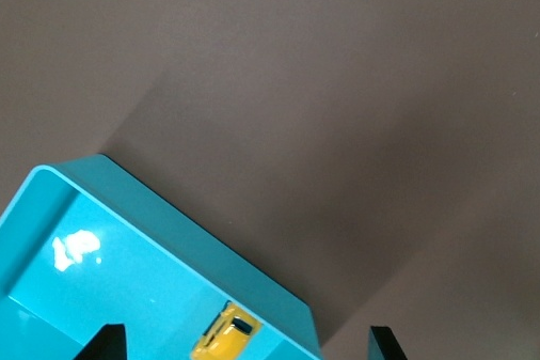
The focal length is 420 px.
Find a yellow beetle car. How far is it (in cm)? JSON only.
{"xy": [233, 328], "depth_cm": 44.8}
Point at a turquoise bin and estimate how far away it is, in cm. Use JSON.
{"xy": [88, 250], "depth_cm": 47.4}
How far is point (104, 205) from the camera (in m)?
0.345
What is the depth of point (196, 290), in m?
0.484
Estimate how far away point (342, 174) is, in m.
0.442
